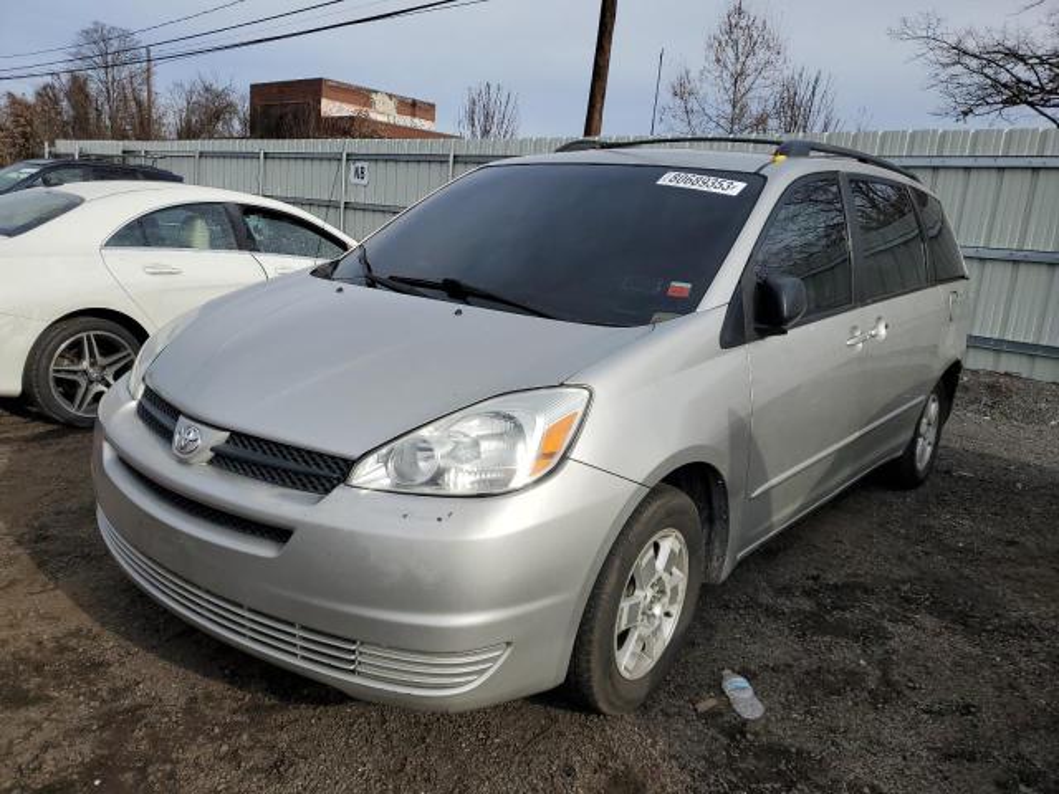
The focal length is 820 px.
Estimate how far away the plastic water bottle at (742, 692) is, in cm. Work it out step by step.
Edges: (725, 669), (756, 720)
Physical span ≈ 19.4 cm
Span in the image = √((756 − 725)² + (720 − 669)²) = 60 px
Distance from the camera = focal length × physical span ÷ span in the image = 820 × 19.4 ÷ 60 = 265.1 cm
